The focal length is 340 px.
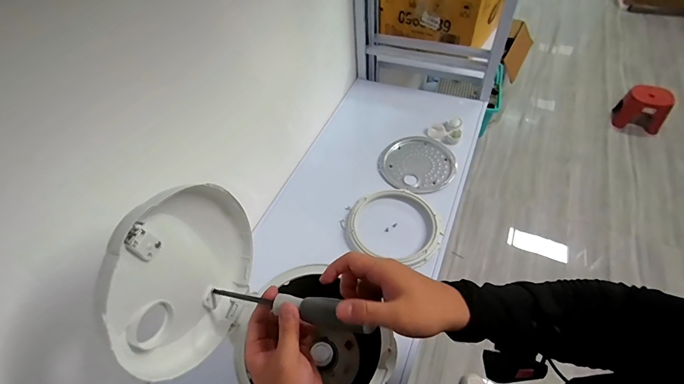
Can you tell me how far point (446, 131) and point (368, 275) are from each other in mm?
672

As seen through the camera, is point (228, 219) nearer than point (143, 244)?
No

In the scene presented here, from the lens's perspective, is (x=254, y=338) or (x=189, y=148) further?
(x=189, y=148)

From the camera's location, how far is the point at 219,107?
2.261 ft

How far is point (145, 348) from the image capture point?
1.140 ft

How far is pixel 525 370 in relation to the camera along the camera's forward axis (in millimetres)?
393

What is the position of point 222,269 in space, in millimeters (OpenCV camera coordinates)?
(-163, 106, 468)

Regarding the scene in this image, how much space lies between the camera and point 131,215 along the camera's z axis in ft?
1.006

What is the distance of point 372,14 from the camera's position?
1.036m

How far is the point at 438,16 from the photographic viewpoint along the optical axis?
1.070m

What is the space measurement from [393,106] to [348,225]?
525mm

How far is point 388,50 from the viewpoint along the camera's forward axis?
3.632 ft

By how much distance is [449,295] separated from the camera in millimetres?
354

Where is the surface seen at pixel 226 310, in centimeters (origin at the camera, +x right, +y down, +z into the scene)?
(-15.5, 16.1, 46.3)

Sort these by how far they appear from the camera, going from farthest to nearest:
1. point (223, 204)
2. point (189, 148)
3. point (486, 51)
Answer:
point (486, 51) > point (189, 148) > point (223, 204)

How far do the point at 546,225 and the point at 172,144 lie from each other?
2.062 m

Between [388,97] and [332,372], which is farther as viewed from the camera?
[388,97]

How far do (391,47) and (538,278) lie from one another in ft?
5.377

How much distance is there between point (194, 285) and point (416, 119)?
34.00 inches

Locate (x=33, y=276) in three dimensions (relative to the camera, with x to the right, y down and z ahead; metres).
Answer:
(-0.402, 0.111, 0.447)

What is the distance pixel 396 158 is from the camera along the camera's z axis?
0.883m

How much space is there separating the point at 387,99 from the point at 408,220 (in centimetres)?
50.1

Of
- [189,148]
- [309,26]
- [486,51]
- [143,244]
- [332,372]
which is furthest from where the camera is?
[486,51]
